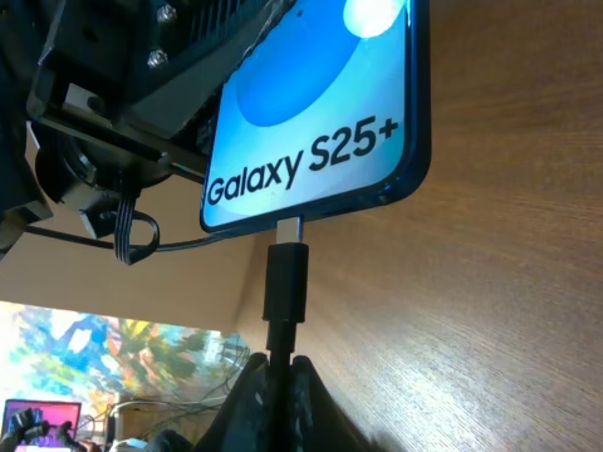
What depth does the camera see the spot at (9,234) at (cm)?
Estimated at 21.8 cm.
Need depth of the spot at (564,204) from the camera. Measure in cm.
The camera is 28.2 cm from the spot at (564,204).
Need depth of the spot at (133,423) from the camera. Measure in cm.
The camera is 217.6 cm from the spot at (133,423).
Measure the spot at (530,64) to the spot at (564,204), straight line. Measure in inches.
Just about 4.9 in.
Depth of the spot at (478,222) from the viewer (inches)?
About 13.5 in.
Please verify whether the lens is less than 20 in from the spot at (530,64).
Yes.
